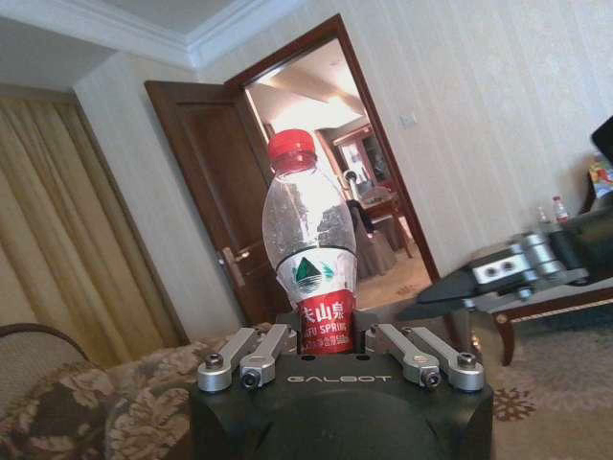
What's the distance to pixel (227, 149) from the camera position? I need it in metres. about 2.40 m
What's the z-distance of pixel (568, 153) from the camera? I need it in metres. about 2.15 m
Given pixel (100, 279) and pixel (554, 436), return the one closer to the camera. pixel (554, 436)
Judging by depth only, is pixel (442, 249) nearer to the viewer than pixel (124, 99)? no
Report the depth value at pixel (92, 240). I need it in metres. about 2.54 m
